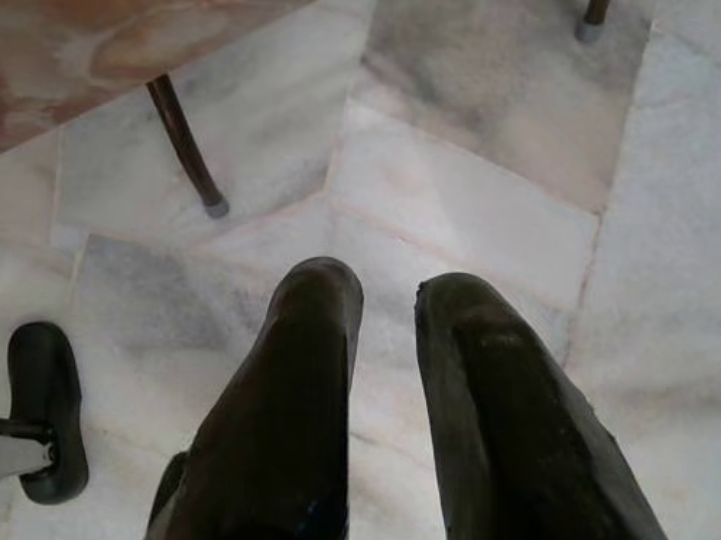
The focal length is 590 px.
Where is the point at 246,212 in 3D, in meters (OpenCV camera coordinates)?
(-0.129, -0.064, 0.651)

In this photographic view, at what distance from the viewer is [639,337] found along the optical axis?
0.668 metres

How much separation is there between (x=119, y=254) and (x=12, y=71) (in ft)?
1.164

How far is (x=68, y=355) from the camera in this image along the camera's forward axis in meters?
0.629

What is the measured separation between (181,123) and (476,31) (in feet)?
1.183

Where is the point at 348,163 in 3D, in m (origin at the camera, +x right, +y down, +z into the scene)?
(-0.014, -0.120, 0.658)

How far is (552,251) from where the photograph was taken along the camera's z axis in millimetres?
665

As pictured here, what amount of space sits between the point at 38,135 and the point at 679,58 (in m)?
0.672

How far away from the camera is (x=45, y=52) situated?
0.308 m

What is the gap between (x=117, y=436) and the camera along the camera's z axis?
2.079 ft

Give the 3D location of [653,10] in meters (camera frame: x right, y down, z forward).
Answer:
(0.337, -0.299, 0.676)

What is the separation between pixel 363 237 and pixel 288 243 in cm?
8.5

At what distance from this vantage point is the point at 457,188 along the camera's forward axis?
66.3 centimetres

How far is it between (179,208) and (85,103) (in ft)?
0.911

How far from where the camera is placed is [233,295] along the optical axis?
0.647m

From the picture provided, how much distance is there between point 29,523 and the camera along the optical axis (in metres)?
0.626

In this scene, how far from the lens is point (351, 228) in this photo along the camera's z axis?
65.7 centimetres

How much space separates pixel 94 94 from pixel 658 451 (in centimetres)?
66.5
